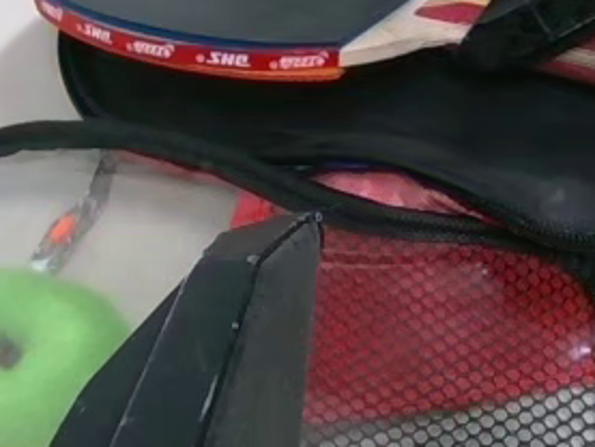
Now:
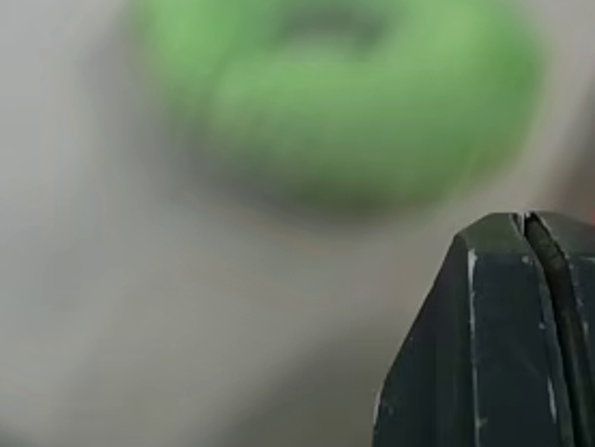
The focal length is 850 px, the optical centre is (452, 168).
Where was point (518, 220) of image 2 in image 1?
on the gripper
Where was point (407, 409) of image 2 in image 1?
on the gripper
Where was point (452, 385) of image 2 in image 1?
on the gripper
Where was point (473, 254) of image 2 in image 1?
on the gripper
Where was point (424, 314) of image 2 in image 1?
on the gripper
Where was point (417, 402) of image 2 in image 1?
on the gripper
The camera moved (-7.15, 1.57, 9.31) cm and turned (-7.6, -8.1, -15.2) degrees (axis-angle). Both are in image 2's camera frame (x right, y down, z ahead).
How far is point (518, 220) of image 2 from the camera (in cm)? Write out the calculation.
Match in image 1: it moves with the camera, so can't triangulate
Depth ≈ 9.1 cm
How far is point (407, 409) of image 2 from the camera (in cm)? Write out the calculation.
Match in image 1: it moves with the camera, so can't triangulate
Depth ≈ 6.8 cm
